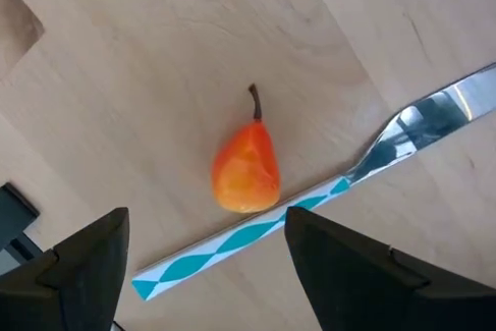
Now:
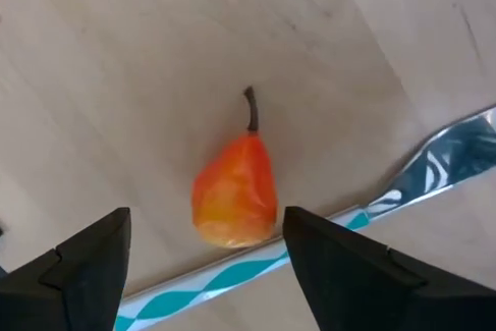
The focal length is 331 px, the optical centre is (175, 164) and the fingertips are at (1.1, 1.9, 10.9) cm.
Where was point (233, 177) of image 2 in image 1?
[244, 156]
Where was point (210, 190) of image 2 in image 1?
[225, 167]
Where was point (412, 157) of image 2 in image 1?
[380, 132]
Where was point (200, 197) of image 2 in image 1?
[217, 173]
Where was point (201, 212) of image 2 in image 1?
[218, 185]
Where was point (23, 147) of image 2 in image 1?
[61, 137]
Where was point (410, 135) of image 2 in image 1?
[377, 116]
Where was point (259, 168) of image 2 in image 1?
[264, 148]
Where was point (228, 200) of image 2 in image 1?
[240, 174]
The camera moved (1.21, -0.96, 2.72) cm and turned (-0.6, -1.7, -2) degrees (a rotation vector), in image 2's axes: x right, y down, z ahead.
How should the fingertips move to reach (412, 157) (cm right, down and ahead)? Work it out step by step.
Same point in image 1: (380, 132)
Lens distortion: small
Without the rotation = (380, 132) rotated by (0.6, 1.7, 2) degrees = (395, 135)
Shift in y = 135 − 157 = -22 px
Pixels from centre = 135 − 164 = -29 px
Depth = (focal length × move down − pixels from centre × move ahead) / shift = (331 × (-0.96) − (-29) × 2.72) / (-22) = (-317.76 − (-78.88)) / (-22) = -238.88 / (-22) = 10.9 cm
Right of the camera = (x − centre x) × depth / focal length = (412 − 175) × 10.9 / 331 = 7.8 cm
Down from the camera = (y − centre y) × depth / focal length = (157 − 164) × 10.9 / 331 = -0.2 cm
Offset = (right, down, depth) − fingertips = (7.8, -0.2, 10.9) − (1.1, 1.9, 10.9) = (6.7, -2.1, 0.0) cm
Between the fingers? no
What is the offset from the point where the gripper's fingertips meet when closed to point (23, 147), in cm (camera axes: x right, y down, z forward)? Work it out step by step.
Same point in image 1: (61, 137)
Lens distortion: small
Without the rotation = (61, 137) rotated by (0.6, 1.7, 2) degrees = (73, 130)
Shift in x = 73 − 23 = 50 px
Pixels from centre = 73 − 175 = -102 px
Depth = (focal length × move right − pixels from centre × move ahead) / shift = (331 × 1.21 − (-102) × 2.72) / 50 = (400.51 − (-277.44)) / 50 = 677.95 / 50 = 13.6 cm
Right of the camera = (x − centre x) × depth / focal length = (23 − 175) × 13.6 / 331 = -6.2 cm
Down from the camera = (y − centre y) × depth / focal length = (147 − 164) × 13.6 / 331 = -0.7 cm
Offset = (right, down, depth) − fingertips = (-6.2, -0.7, 13.6) − (1.1, 1.9, 10.9) = (-7.3, -2.6, 2.7) cm
Between the fingers? no
